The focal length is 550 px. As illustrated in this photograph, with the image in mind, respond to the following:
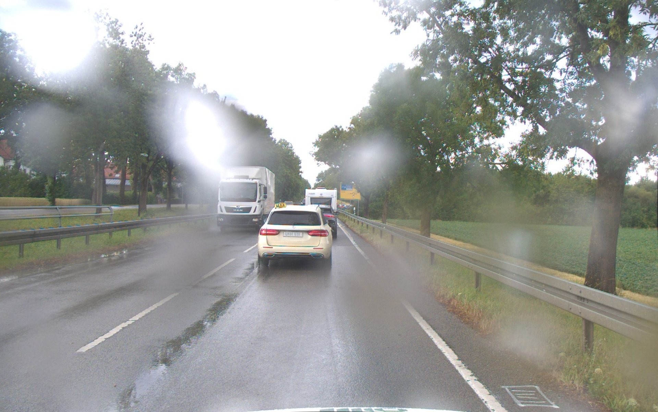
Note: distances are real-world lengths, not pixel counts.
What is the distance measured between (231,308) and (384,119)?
20335 millimetres

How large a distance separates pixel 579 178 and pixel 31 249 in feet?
53.8

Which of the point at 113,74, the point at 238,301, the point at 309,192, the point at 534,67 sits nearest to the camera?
the point at 238,301

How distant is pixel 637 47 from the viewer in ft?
22.7

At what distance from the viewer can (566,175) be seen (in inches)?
643

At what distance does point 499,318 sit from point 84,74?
34.6m

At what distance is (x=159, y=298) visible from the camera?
28.9 feet

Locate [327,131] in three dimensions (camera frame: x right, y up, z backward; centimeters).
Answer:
(-84, 829, -6739)

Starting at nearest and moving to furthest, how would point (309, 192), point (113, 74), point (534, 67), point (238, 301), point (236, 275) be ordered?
1. point (238, 301)
2. point (236, 275)
3. point (534, 67)
4. point (113, 74)
5. point (309, 192)

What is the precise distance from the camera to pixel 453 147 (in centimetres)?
2625

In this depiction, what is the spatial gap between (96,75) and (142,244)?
2044cm

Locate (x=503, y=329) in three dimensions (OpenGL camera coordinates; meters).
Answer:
(2.04, -1.45, -6.65)

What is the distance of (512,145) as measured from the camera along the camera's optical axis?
28931 mm

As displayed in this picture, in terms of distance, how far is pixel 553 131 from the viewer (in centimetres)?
1038

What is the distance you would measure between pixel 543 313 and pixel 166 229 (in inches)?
919

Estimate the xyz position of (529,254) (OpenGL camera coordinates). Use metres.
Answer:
(11.37, -2.87, -32.29)

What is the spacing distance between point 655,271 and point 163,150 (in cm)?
4035

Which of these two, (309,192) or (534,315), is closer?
(534,315)

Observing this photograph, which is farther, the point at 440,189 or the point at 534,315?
the point at 440,189

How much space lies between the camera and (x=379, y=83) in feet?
102

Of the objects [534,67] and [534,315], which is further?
[534,67]

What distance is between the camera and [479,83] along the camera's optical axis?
13.1 metres

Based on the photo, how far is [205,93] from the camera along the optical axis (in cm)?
5246
